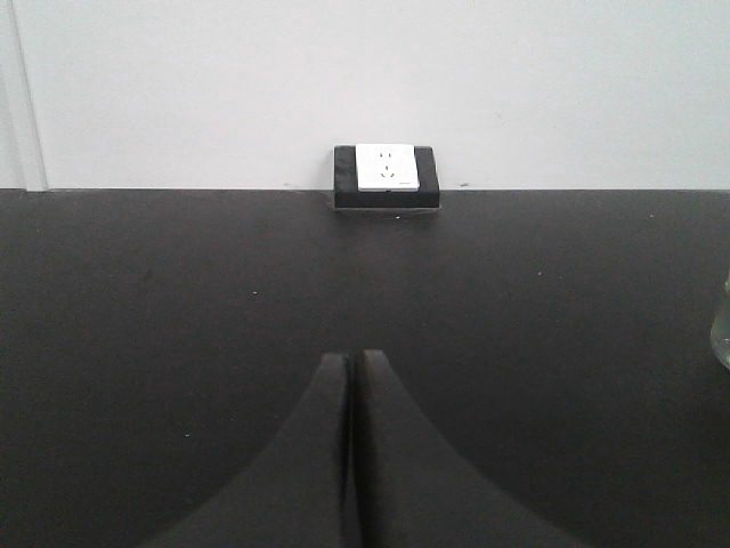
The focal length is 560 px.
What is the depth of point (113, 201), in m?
0.769
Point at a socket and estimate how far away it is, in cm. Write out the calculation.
Position in the image: (386, 166)
Edge pixels: (356, 167), (416, 167)
Span in the image = 416 − 356 = 60 px
True span ≈ 8.5 cm
Distance = focal length × true span ÷ span in the image = 560 × 8.5 ÷ 60 = 79.3 cm
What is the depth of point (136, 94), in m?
0.780
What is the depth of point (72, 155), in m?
0.808
